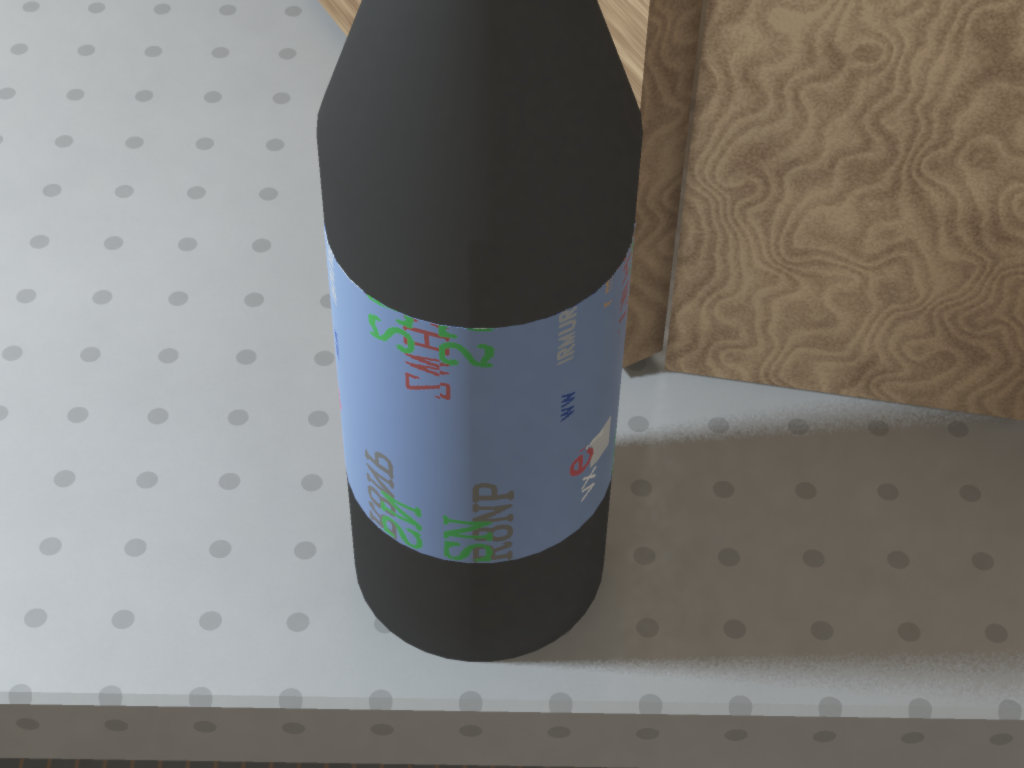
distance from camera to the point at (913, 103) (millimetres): 404
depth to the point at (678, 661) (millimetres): 428
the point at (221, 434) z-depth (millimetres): 469
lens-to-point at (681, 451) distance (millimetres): 468
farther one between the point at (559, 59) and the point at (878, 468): point at (878, 468)
